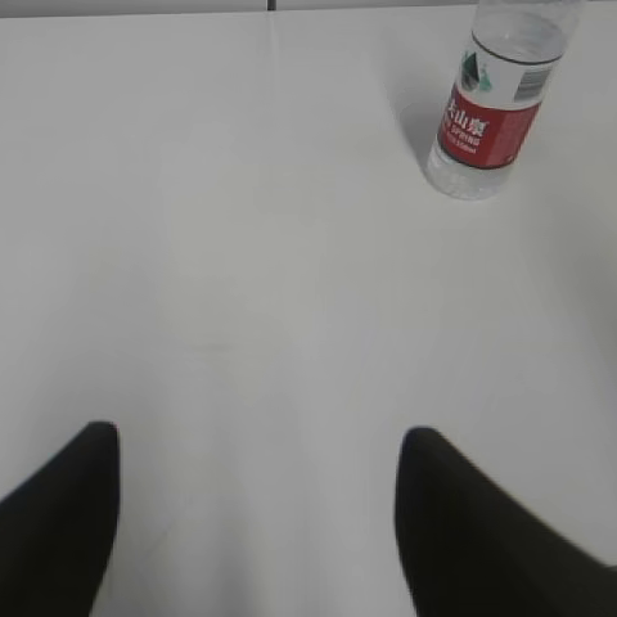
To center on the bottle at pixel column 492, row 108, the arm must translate right.
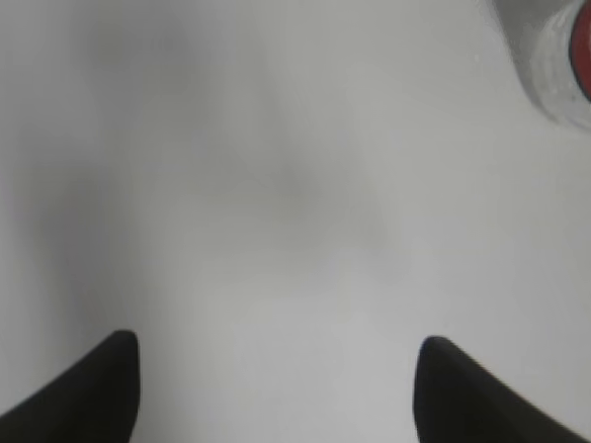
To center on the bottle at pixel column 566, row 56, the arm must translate right.
